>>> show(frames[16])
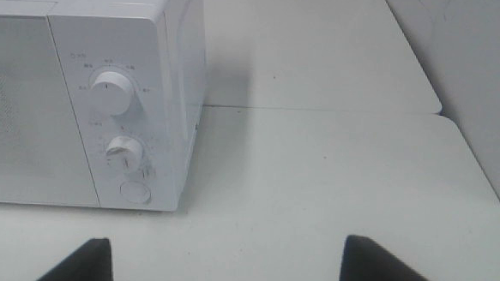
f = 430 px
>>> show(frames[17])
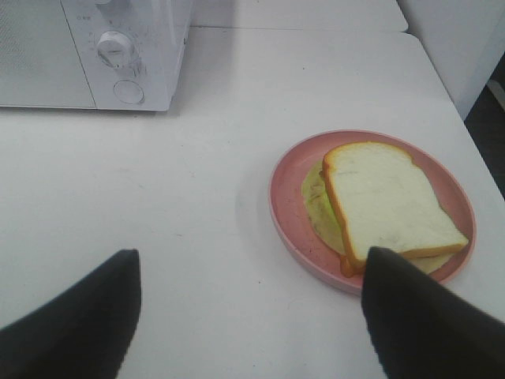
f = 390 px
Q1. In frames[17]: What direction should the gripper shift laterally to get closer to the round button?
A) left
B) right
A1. A

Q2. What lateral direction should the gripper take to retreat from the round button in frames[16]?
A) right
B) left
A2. A

